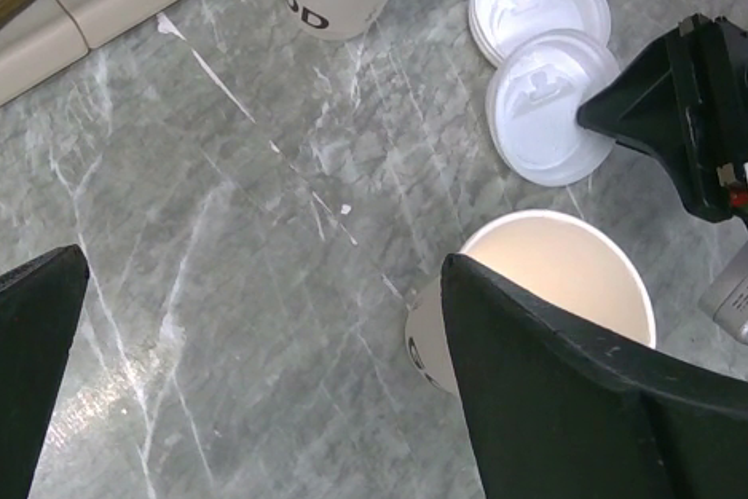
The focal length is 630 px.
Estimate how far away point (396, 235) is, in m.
0.367
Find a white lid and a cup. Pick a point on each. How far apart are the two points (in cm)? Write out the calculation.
White lid: at (559, 69), depth ≈ 39.0 cm
Cup: at (551, 252), depth ≈ 27.6 cm
Offset across the image ≈ 11.7 cm
Depth offset = 39.0 − 27.6 = 11.4 cm
Distance = √(offset across the image² + depth offset²) = √(11.7² + 11.4²) = 16.3 cm
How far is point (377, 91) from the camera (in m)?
0.393
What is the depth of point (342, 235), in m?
0.364
